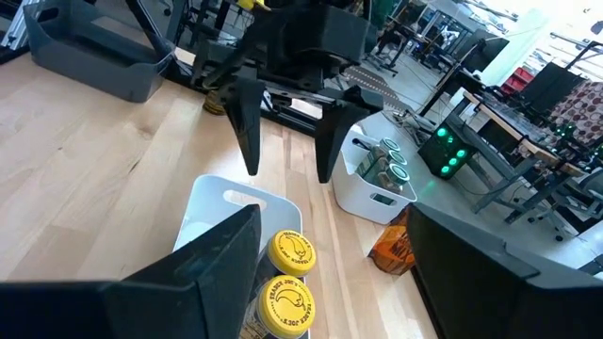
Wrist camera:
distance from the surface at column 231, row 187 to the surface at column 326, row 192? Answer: approximately 10.6 inches
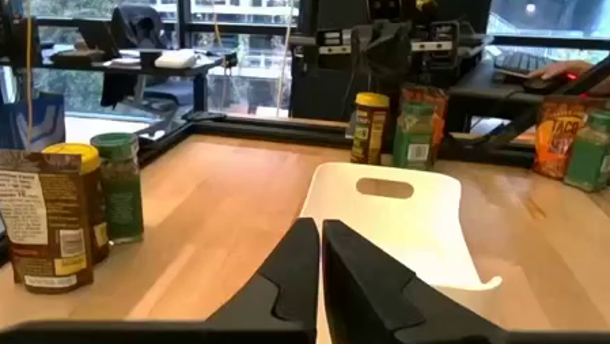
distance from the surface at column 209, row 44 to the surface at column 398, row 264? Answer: approximately 148.2 inches
